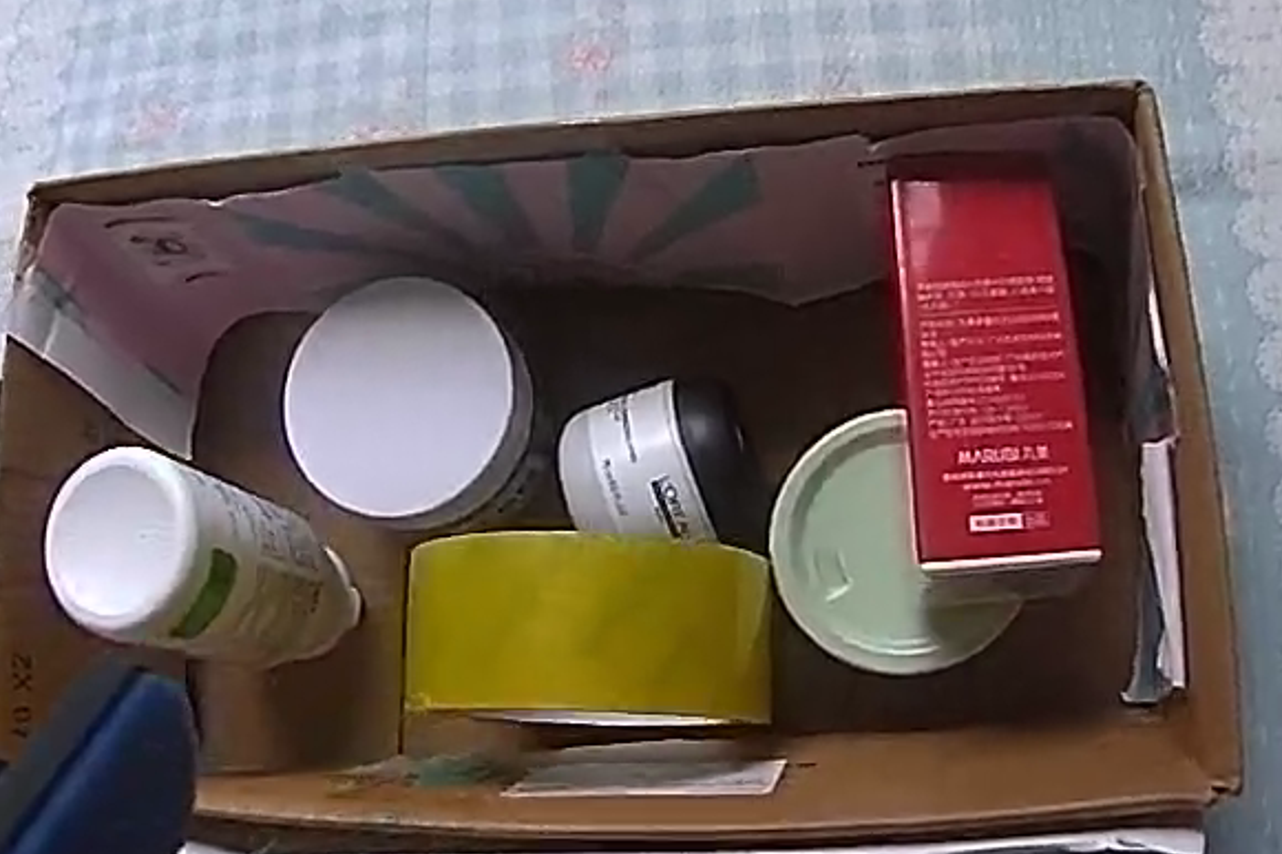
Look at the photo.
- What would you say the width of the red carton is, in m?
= 0.04
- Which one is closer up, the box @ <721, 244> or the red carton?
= red carton
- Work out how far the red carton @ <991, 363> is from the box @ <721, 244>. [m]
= 0.10
